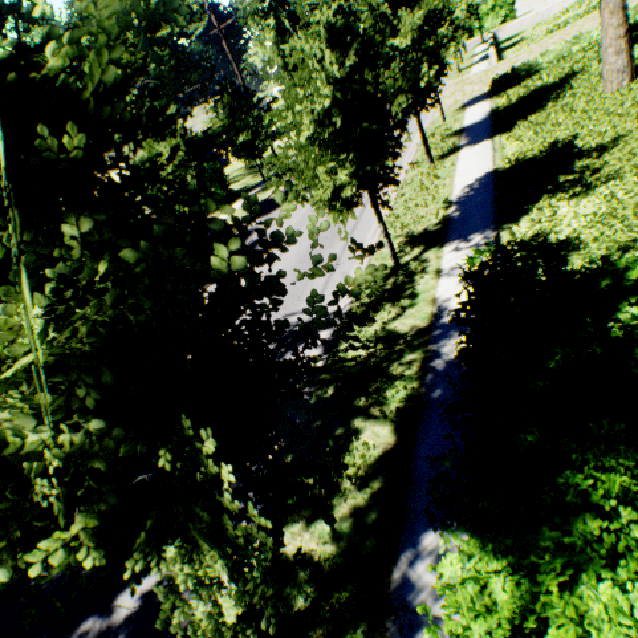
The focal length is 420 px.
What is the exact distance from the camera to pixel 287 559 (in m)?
4.94

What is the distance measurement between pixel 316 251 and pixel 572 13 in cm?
3589

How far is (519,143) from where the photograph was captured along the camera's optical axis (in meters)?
14.0

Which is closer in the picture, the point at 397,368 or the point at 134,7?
the point at 134,7

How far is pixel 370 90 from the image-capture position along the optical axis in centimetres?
746

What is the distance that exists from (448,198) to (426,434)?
28.8 ft

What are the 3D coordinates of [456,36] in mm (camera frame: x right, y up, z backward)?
(5996, 12391, -18891)

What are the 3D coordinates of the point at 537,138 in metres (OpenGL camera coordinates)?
(6.75, 5.60, -13.46)

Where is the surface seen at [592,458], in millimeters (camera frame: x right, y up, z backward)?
(1810, -926, -2901)

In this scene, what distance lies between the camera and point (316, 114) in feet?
24.7

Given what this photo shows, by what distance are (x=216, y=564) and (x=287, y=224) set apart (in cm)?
1685

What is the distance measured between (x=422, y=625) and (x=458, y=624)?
1921mm

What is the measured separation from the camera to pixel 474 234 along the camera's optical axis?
9.96m

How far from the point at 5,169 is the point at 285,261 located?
40.4 ft

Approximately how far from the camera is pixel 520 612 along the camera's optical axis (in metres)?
2.27

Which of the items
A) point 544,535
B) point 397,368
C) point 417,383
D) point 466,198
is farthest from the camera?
point 466,198

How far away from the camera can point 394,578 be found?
4313 mm

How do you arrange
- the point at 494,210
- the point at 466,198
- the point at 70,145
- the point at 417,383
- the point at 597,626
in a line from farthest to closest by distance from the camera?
the point at 466,198 → the point at 494,210 → the point at 417,383 → the point at 597,626 → the point at 70,145

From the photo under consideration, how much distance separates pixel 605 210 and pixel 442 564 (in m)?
7.93

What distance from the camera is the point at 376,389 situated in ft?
22.0

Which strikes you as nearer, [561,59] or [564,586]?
[564,586]

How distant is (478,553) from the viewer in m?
2.60
